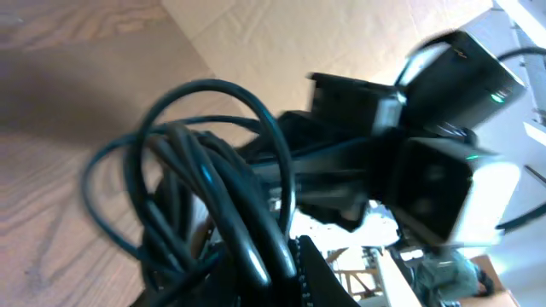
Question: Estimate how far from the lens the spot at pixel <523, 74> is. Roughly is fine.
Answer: 321 centimeters.

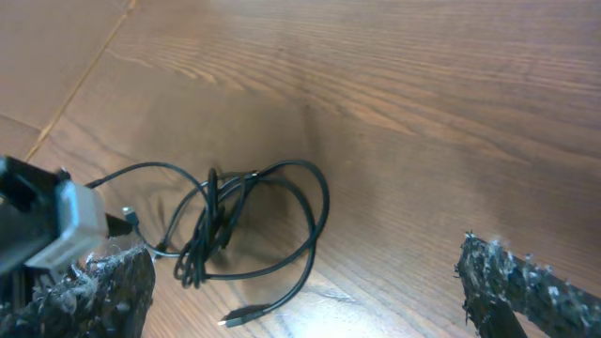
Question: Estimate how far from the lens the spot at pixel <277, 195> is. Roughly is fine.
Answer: 38 centimeters.

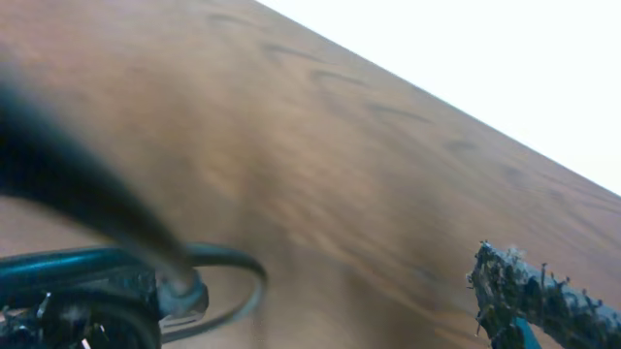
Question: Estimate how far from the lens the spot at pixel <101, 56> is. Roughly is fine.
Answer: 45 centimeters.

